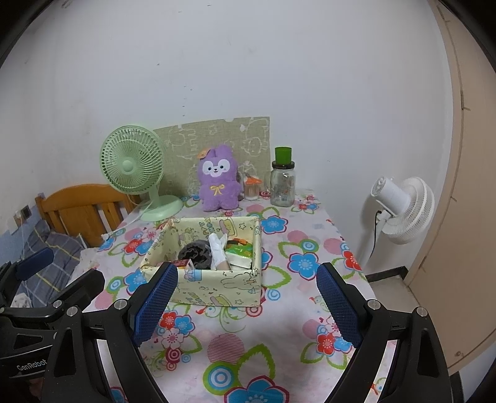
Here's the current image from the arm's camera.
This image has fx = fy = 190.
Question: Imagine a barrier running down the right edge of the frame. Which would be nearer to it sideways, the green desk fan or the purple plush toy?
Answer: The purple plush toy

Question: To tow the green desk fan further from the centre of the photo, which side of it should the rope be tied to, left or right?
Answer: Left

